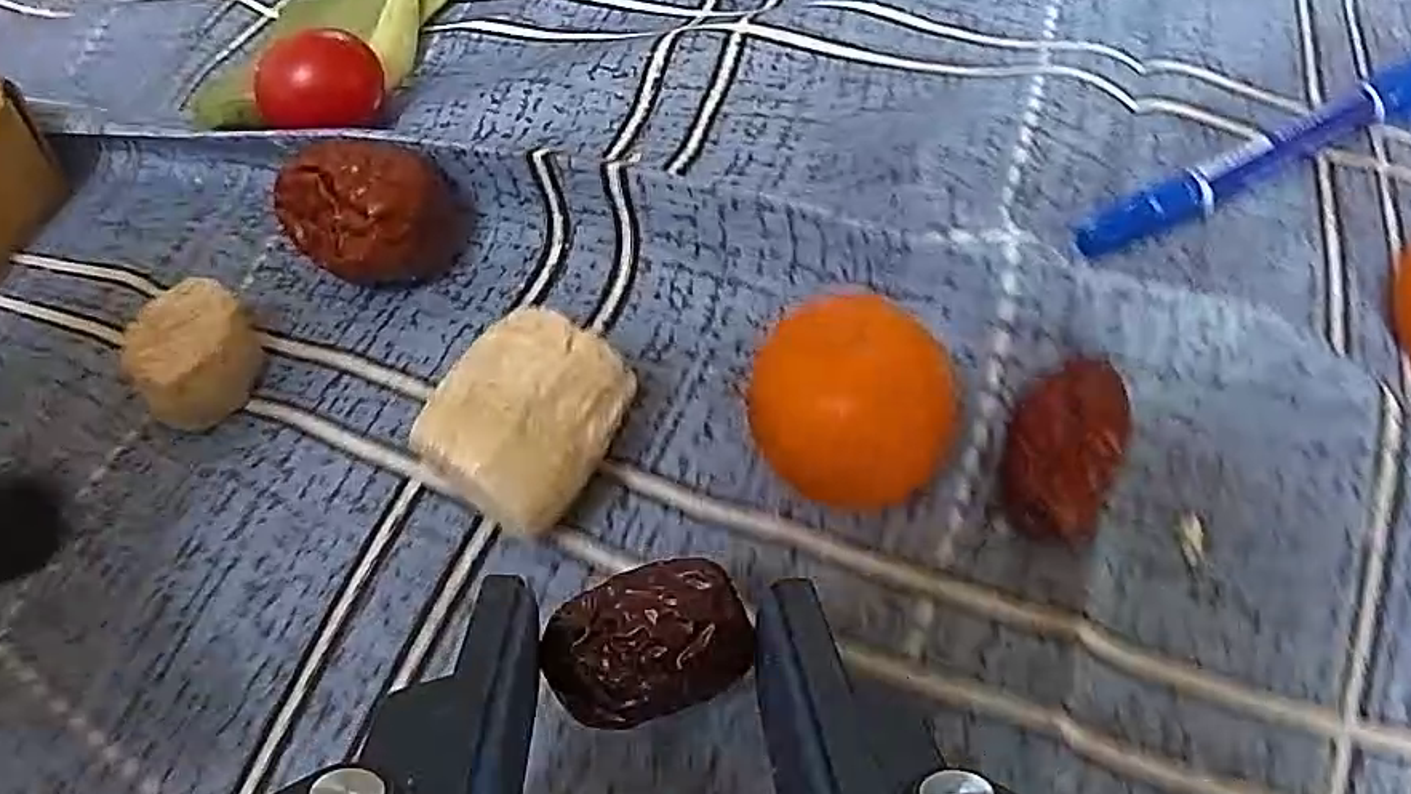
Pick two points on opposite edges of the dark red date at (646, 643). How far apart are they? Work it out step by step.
Physical size ≈ 2.0 cm
Edge pixels: (620, 571), (673, 716)
Size in the image = sqrt((673 - 620)^2 + (716 - 571)^2) = 154 px
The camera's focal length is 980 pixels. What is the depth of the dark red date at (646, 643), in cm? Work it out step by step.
Distance = focal length * physical size / size in the image = 980 * 2.0 / 154 = 12.7 cm
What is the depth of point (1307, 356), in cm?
13.1
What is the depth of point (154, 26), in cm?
29.5
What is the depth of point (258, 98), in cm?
22.3
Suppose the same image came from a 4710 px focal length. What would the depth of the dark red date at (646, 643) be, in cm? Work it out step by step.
Distance = focal length * physical size / size in the image = 4710 * 2.0 / 154 = 61.2 cm
